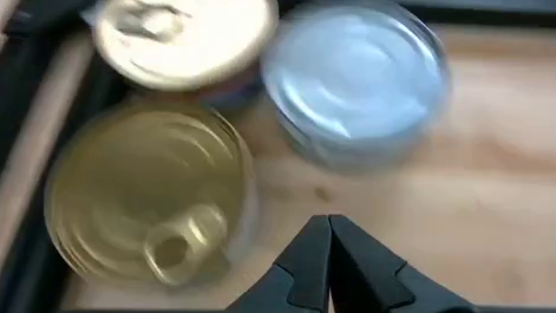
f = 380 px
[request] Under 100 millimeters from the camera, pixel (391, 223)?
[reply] No.
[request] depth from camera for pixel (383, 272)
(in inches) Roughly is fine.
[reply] 3
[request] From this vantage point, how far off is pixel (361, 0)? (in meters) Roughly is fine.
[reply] 0.20
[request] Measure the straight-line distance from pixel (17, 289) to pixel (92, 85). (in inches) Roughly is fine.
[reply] 4
